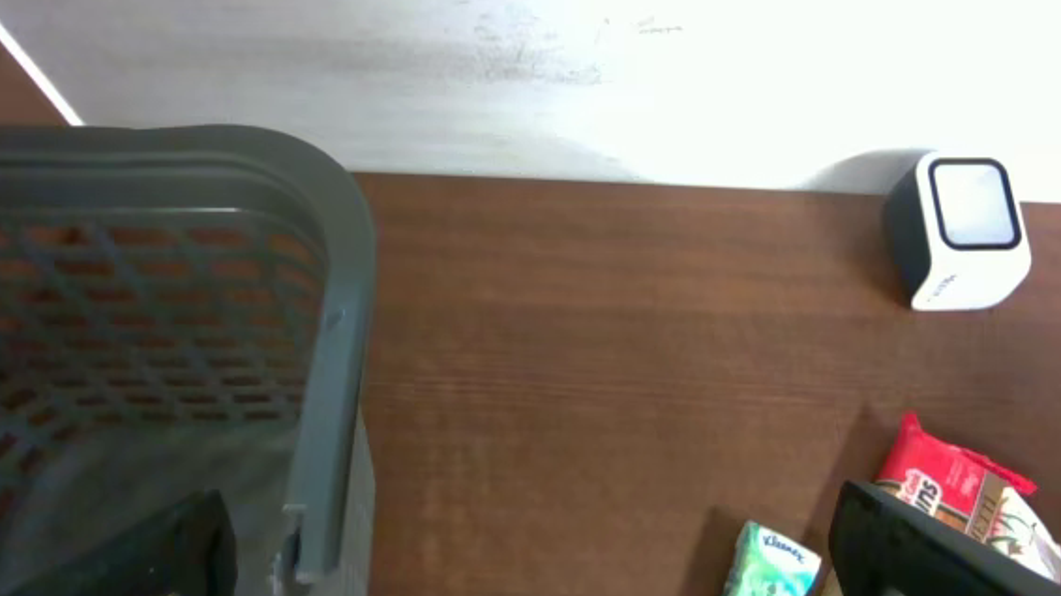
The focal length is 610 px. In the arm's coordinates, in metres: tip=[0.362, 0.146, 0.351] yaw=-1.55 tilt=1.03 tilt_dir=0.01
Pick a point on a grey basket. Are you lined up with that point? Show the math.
Grey basket: at (156, 253)
Spot straight below the gripper: below the image
Offset right in the image ≈ -0.174 m
Offset up in the image ≈ 0.148 m
Image right, in the arm's axes = (cos(yaw), sin(yaw)) = (cos(-1.55), sin(-1.55)) = (0.021, -1.000)
Image up, in the arm's axes = (-sin(yaw), cos(yaw)) = (1.000, 0.021)
Move = offset right · image right + offset up · image up = -0.174 · (0.021, -1.000) + 0.148 · (1.000, 0.021) = (0.144, 0.177) m
Target = tip + move = (0.362, 0.146) + (0.144, 0.177) = (0.506, 0.323) m
Distance to move = √(0.144² + 0.177²) = 0.228 m
Lined up (within 0.02 m)? 0.228 ≥ 0.02, so no
